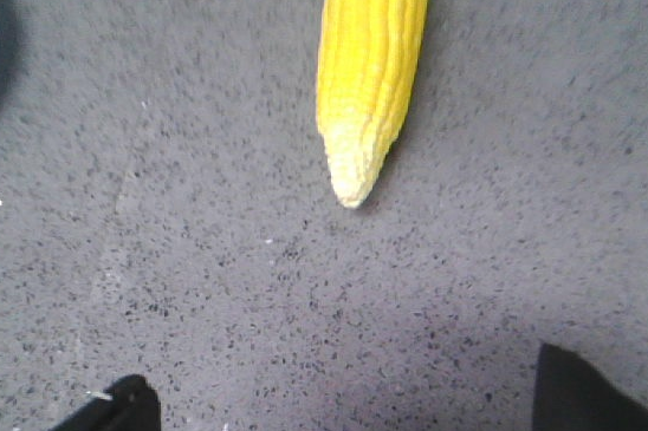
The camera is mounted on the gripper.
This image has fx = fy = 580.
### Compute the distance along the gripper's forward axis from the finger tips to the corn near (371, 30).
Something like 17 centimetres.

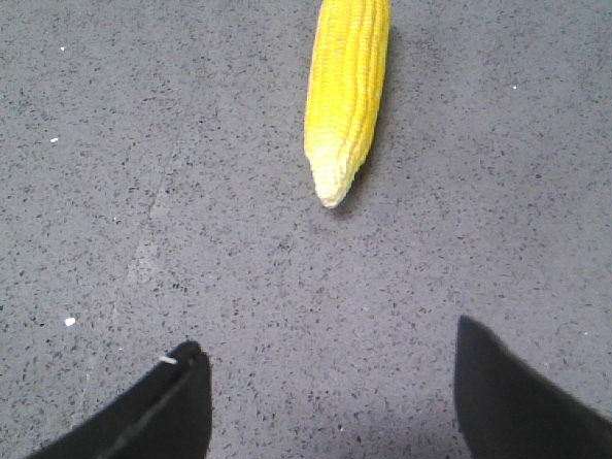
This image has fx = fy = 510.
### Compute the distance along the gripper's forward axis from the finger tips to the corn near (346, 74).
Something like 23 centimetres.

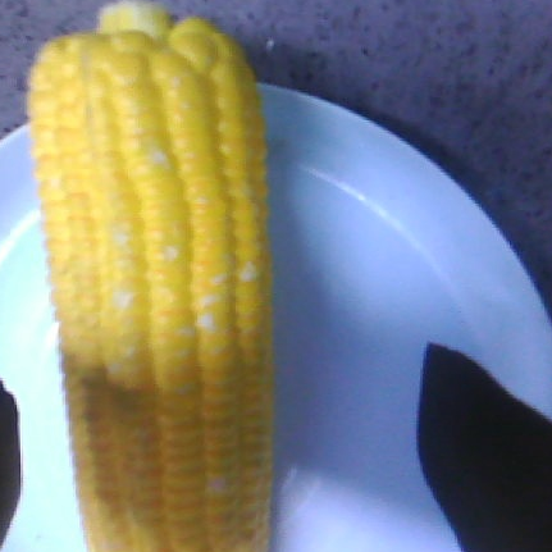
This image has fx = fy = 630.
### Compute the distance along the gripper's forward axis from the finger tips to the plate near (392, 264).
Something like 5 centimetres.

